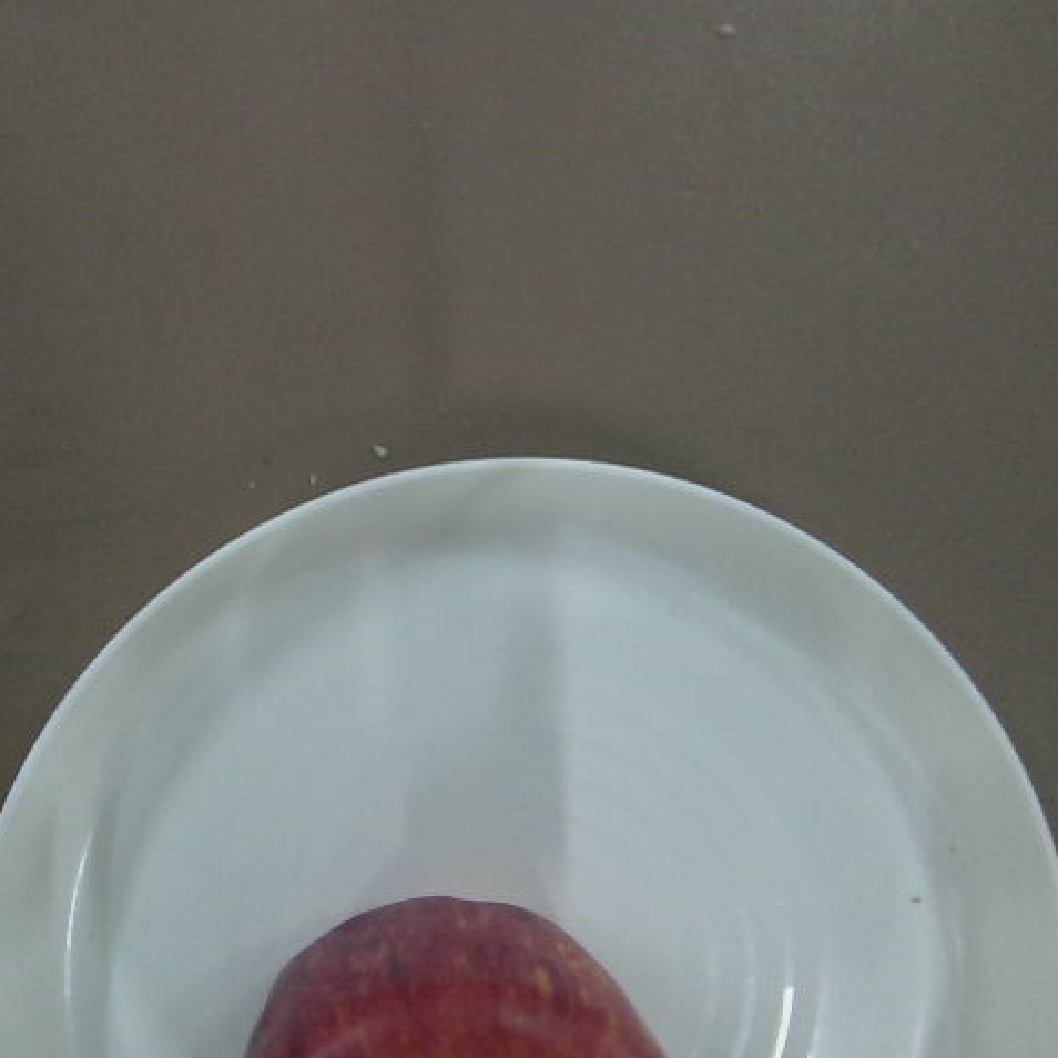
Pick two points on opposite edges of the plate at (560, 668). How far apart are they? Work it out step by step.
Actual span: about 16.7 cm
Opposite edges: (25, 761), (1019, 761)
Span in pixels = 1019 - 25 = 994 px
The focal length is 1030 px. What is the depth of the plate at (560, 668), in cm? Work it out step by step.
Distance = focal length * actual span / span in pixels = 1030 * 16.7 / 994 = 17.3 cm
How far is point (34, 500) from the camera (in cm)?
18.8
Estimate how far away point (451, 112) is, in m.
0.190
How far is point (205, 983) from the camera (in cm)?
18.2
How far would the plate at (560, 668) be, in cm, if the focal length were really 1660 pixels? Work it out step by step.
Distance = focal length * actual span / span in pixels = 1660 * 16.7 / 994 = 27.9 cm
